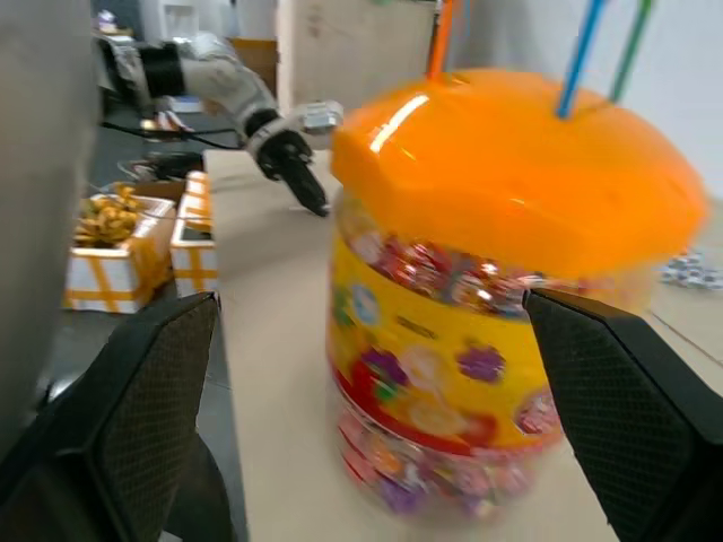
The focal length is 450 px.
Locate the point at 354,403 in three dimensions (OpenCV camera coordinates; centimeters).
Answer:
(-0.1, 6.1, 20.8)

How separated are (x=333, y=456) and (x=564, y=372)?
202mm

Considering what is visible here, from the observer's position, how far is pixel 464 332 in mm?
153

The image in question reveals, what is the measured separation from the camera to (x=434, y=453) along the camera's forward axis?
19.2 centimetres

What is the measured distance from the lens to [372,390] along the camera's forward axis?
19.2 centimetres

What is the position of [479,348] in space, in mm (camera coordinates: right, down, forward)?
(42, 26, 153)

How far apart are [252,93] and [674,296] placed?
494 millimetres

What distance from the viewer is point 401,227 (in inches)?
5.79

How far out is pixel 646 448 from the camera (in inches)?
2.48

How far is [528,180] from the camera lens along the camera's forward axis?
0.420ft

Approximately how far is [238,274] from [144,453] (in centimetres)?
35.9

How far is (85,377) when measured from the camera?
0.063m

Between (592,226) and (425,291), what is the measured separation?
0.055 metres

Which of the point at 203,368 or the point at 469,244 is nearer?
the point at 203,368

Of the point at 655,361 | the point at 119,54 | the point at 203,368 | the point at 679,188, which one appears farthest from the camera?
the point at 119,54

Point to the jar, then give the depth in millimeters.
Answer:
(487,294), 143 millimeters

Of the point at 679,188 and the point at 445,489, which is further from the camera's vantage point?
the point at 445,489

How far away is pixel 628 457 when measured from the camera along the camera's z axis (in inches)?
2.63
